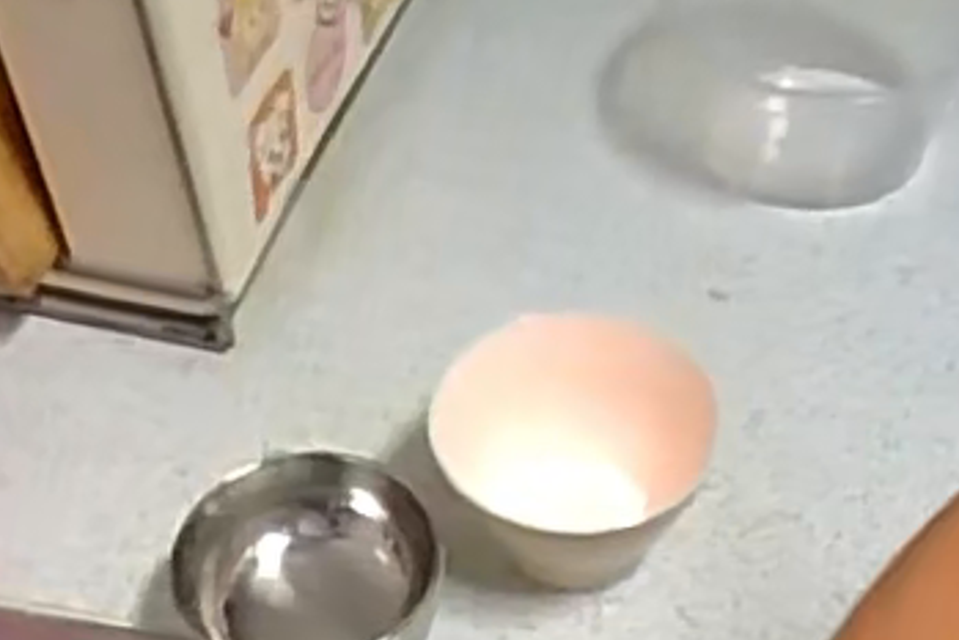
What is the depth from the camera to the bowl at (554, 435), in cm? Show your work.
Opposite edges: (424, 433), (718, 433)
True size parallel to the image plane ≈ 12.7 cm
Size in pixels = 718 − 424 = 294 px
Focal length ≈ 1620 px
Distance = focal length × true size ÷ size in pixels = 1620 × 12.7 ÷ 294 = 70.0 cm
